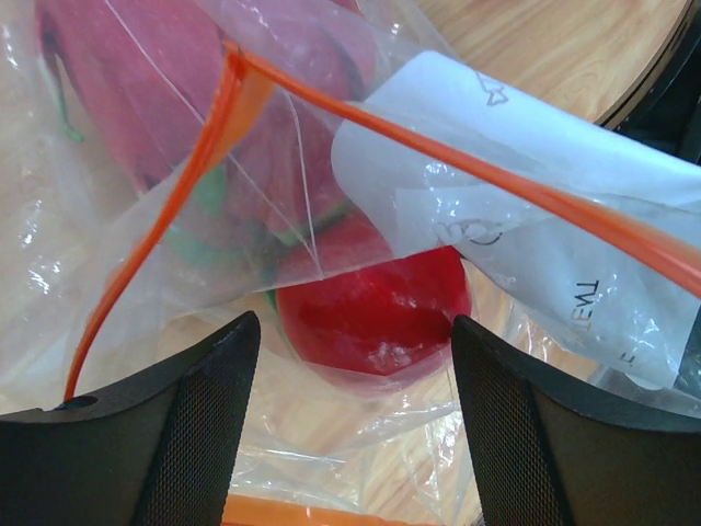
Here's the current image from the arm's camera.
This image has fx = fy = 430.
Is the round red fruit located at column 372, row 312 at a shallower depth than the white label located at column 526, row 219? no
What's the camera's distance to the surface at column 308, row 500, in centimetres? The camera is separated from the surface at column 308, row 500 by 22.6 centimetres.
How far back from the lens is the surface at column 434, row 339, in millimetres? From where the picture was taken, the surface at column 434, row 339 is about 149 millimetres away.
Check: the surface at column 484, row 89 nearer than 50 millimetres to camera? no
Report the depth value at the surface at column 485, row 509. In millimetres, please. The surface at column 485, row 509 appears at a camera distance of 108 millimetres.
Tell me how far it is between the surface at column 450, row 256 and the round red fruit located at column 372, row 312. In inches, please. A straight line from the surface at column 450, row 256 to the round red fruit located at column 372, row 312 would be 1.3 inches long.
